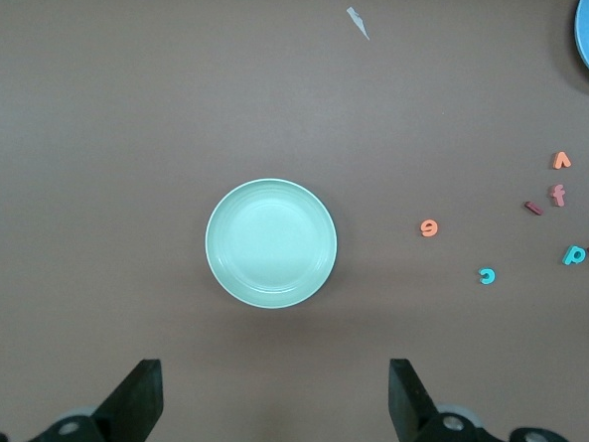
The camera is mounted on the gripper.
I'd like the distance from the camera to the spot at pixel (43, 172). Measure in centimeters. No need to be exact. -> 60 centimeters.
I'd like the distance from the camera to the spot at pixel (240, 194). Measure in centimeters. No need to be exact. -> Roughly 58 centimeters from the viewpoint.
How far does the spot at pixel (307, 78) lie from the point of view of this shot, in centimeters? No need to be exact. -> It's roughly 57 centimeters from the lens.
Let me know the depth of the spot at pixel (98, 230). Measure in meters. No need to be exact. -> Close to 0.61 meters.
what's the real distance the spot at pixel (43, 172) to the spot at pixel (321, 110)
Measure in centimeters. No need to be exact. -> Approximately 44 centimeters.
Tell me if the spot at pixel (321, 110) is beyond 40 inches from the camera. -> No.
